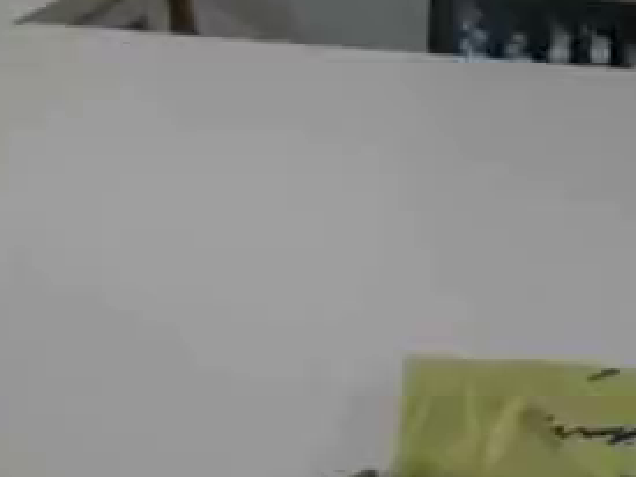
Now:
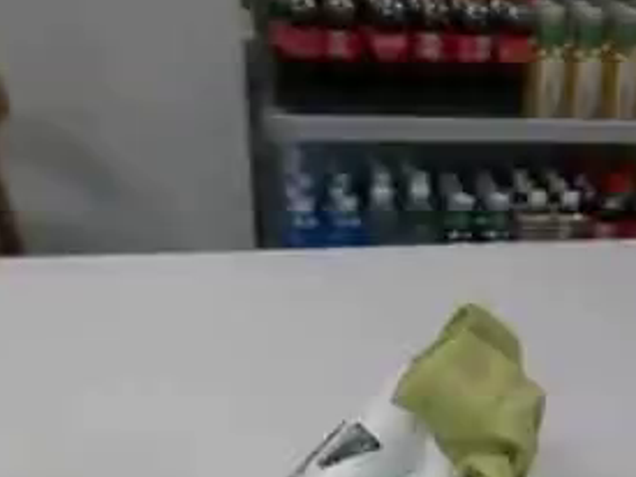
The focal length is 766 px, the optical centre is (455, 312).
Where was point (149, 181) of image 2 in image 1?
[326, 33]
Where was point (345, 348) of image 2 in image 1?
[520, 145]
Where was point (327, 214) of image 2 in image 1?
hidden
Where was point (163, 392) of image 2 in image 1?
[332, 158]
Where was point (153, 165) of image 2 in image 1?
[332, 17]
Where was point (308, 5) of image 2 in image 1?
out of view
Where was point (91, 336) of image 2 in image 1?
[267, 106]
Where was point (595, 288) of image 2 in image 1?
out of view
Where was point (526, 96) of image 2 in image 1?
out of view
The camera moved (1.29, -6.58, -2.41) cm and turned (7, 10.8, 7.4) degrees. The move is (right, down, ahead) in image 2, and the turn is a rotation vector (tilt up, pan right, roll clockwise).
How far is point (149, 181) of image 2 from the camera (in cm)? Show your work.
In image 1: (326, 33)
Lens distortion: small
Without the rotation = (326, 33) rotated by (-7, -10.8, -7.4) degrees = (148, 151)
Disparity in y = 151 - 181 = -30 px
Pixels from centre = 151 - 312 = -161 px
Depth = (focal length · move down - pixels from centre · move ahead) / disparity = (766 · (-6.58) - (-161) · (-2.41)) / (-30) = (-5040.28 - 388.01) / (-30) = -5428.29 / (-30) = 180.9 cm
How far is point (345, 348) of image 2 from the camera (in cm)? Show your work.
In image 1: (520, 145)
Lens distortion: small
Without the rotation = (520, 145) rotated by (-7, -10.8, -7.4) degrees = (360, 243)
Disparity in y = 243 - 348 = -105 px
Pixels from centre = 243 - 312 = -69 px
Depth = (focal length · move down - pixels from centre · move ahead) / disparity = (766 · (-6.58) - (-69) · (-2.41)) / (-105) = (-5040.28 - 166.29) / (-105) = -5206.57 / (-105) = 49.6 cm
